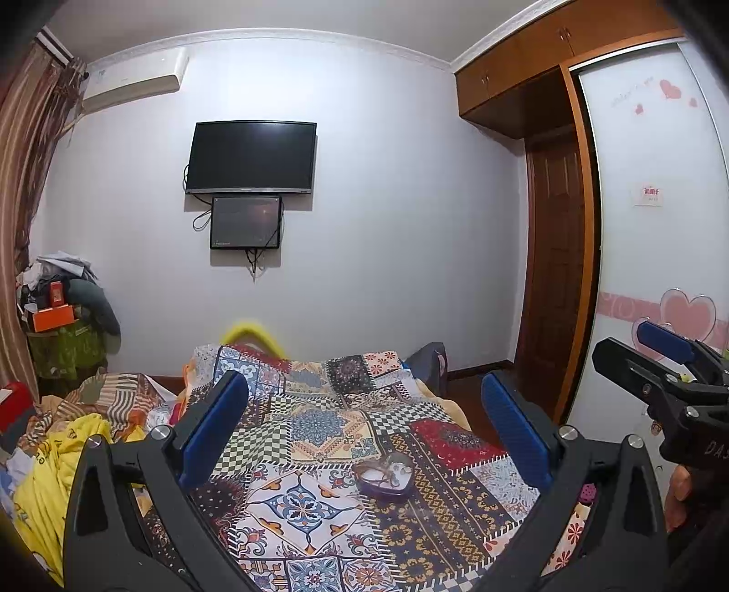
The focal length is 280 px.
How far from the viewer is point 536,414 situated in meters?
0.077

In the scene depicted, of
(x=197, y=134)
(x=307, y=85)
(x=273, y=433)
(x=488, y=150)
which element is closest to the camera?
(x=273, y=433)

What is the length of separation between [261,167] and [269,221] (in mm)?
316

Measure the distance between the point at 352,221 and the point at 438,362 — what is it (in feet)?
3.305

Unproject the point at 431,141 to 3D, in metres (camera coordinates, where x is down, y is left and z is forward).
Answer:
(-1.060, -0.458, 1.711)

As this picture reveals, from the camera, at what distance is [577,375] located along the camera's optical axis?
100.3 centimetres

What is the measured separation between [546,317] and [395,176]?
1.524 m

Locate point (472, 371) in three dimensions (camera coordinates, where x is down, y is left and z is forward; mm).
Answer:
(636, -869, 2117)

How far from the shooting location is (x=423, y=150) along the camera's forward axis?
1704 millimetres

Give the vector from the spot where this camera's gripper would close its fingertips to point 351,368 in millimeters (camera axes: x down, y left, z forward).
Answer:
(237, 53, 859)

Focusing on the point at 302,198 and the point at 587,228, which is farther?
the point at 302,198

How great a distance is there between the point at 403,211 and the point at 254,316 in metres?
1.117

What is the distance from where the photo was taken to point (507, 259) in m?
2.071

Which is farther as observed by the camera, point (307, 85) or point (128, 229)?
point (307, 85)

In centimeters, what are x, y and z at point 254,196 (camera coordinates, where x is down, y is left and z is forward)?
(-52.2, 60.2, 136.9)

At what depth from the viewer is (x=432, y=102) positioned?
166.7 cm

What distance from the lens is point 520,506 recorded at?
290 mm

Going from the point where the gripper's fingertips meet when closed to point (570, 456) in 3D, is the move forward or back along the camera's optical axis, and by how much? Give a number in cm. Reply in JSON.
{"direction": "back", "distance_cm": 7.8}

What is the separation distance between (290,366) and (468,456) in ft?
2.306

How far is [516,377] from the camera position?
2.045 metres

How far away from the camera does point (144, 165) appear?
1.161 metres

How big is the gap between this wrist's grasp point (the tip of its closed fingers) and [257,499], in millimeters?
355

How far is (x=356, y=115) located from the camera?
1.529m

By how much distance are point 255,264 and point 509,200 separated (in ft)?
6.445

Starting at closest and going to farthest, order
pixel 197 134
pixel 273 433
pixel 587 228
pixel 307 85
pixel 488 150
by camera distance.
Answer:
pixel 273 433
pixel 587 228
pixel 197 134
pixel 307 85
pixel 488 150

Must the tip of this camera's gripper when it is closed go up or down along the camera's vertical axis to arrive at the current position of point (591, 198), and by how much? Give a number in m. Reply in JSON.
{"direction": "up", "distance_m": 0.454}

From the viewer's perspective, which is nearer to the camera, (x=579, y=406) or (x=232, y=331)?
(x=579, y=406)
